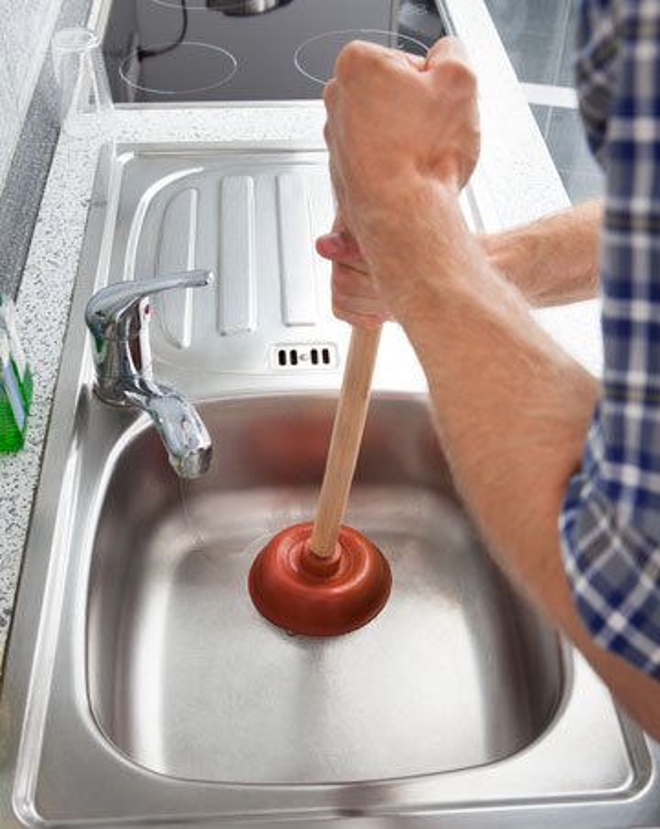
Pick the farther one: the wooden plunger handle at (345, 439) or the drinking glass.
the drinking glass
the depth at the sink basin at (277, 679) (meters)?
1.18 m
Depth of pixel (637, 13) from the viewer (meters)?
0.73 m
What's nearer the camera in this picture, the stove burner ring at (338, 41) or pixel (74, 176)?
pixel (74, 176)
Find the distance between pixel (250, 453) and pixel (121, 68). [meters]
0.66 m
